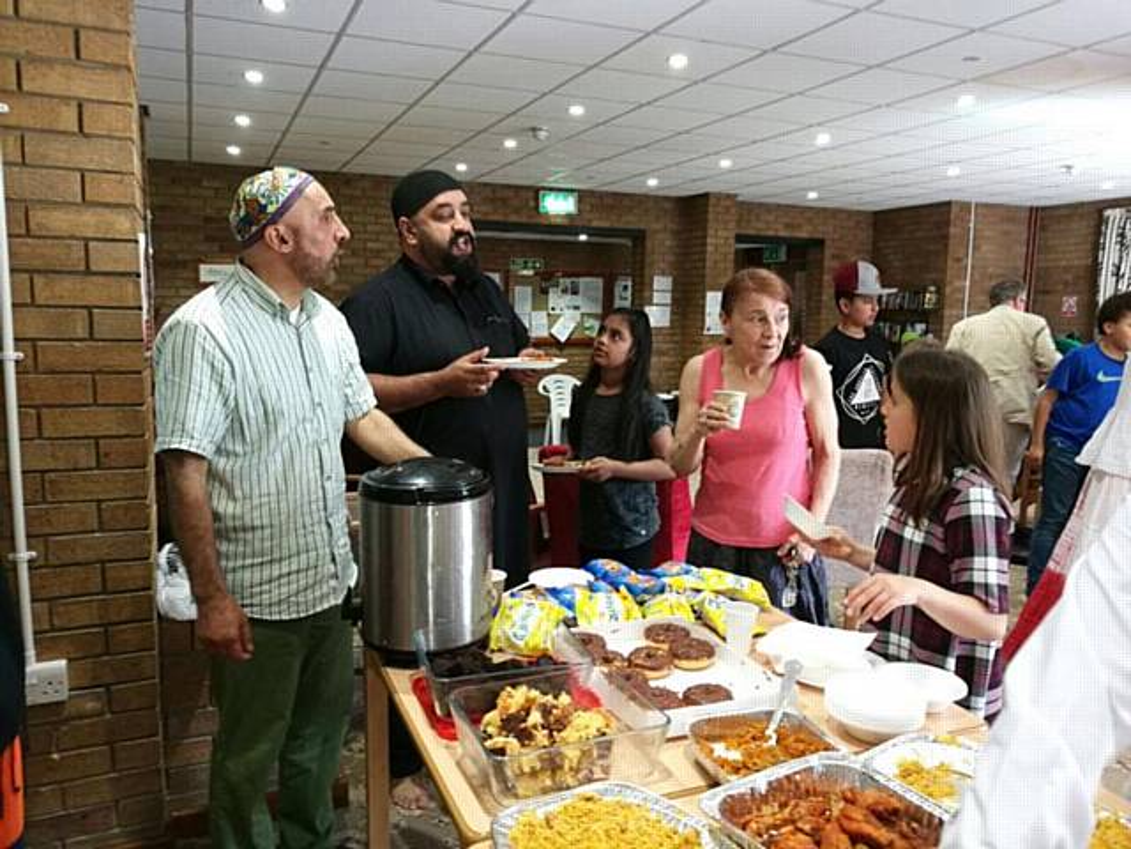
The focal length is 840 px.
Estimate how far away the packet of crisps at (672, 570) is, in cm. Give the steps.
Edge pixels: (646, 575), (698, 568)
Actual span: about 12.4 cm
Apparent span = sqrt((698 - 646)^2 + (575 - 568)^2) = 52 px
Distance = focal length * actual span / apparent span = 840 * 12.4 / 52 = 200.3 cm
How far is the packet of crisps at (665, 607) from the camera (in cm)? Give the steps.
Edge pixels: (641, 607), (694, 610)
Actual span: about 11.2 cm
Apparent span = sqrt((694 - 641)^2 + (610 - 607)^2) = 53 px
Distance = focal length * actual span / apparent span = 840 * 11.2 / 53 = 177.5 cm
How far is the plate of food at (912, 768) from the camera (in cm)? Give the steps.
Edge pixels: (862, 755), (957, 806)
Actual span: about 15.4 cm
Apparent span = sqrt((957 - 862)^2 + (806 - 755)^2) = 108 px
Distance = focal length * actual span / apparent span = 840 * 15.4 / 108 = 119.8 cm
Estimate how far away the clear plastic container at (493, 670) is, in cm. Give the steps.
Edge pixels: (428, 688), (574, 637)
Actual span: about 26.6 cm
Apparent span = sqrt((574 - 428)^2 + (688 - 637)^2) = 155 px
Distance = focal length * actual span / apparent span = 840 * 26.6 / 155 = 144.2 cm
